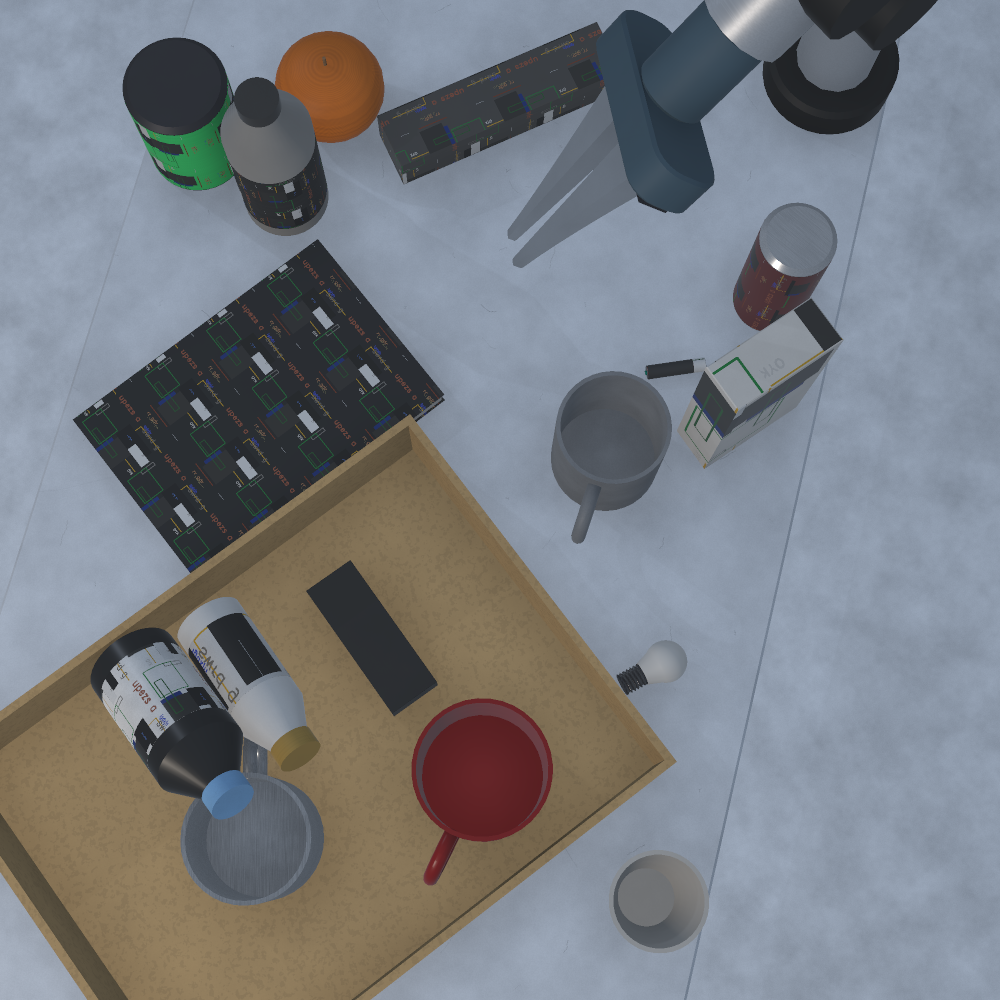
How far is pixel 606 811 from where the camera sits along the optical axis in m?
1.119

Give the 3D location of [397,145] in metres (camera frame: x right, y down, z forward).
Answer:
(-0.076, -0.264, 1.253)

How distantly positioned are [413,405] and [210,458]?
0.153 metres

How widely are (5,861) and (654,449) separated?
0.534 meters

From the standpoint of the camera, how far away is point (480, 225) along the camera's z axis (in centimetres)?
128.0

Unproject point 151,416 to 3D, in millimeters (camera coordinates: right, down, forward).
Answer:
(-255, -61, 1231)

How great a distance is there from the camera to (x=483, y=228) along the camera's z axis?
127.9 centimetres

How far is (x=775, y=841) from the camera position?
1.802 meters

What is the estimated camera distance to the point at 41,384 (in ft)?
6.226

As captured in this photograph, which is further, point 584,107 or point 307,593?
point 584,107

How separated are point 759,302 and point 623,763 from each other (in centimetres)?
34.3

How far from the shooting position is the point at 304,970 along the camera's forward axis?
1166mm

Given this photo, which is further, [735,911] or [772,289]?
[735,911]

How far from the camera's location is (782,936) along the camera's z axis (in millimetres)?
1783

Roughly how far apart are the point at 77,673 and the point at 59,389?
809 millimetres

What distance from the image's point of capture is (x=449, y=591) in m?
1.220
